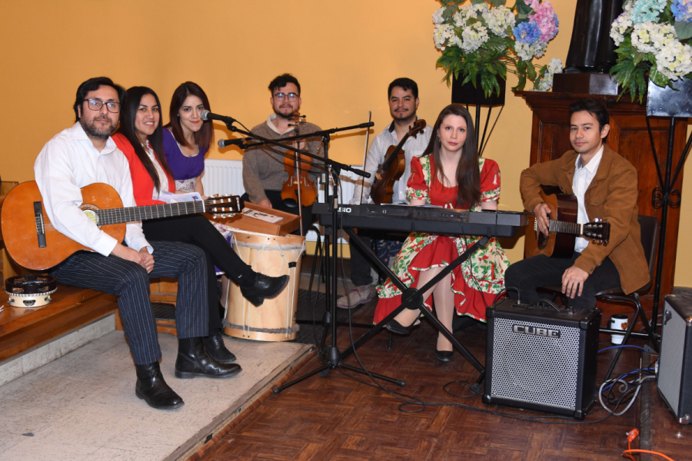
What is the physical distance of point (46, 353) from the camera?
10.0ft

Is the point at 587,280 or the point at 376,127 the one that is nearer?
the point at 587,280

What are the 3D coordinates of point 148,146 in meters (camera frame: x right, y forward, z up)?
(-1.01, 3.22, 0.43)

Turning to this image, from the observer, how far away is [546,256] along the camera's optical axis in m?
3.11

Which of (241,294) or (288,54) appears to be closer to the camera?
(241,294)

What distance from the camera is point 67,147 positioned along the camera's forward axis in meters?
2.61

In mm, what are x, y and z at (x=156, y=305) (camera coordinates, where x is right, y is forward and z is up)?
(-1249, 4145, -494)

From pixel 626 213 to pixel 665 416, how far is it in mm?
937

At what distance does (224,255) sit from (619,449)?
6.15 ft

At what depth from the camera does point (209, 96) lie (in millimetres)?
5199

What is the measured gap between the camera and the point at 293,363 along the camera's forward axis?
122 inches

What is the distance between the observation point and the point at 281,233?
3.30 m

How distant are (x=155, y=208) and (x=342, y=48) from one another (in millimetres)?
2641

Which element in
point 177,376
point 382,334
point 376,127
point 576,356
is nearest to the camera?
point 576,356

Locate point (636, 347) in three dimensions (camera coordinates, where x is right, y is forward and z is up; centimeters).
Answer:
(154, 333, -62)

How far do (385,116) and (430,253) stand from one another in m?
1.95

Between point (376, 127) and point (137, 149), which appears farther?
point (376, 127)

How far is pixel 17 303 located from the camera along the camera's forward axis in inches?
109

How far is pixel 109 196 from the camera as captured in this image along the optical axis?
2.69m

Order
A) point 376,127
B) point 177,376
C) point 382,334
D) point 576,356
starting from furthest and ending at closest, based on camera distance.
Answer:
point 376,127
point 382,334
point 177,376
point 576,356

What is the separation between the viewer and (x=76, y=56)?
17.9ft

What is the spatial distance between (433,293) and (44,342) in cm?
190

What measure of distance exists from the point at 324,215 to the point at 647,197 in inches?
77.1
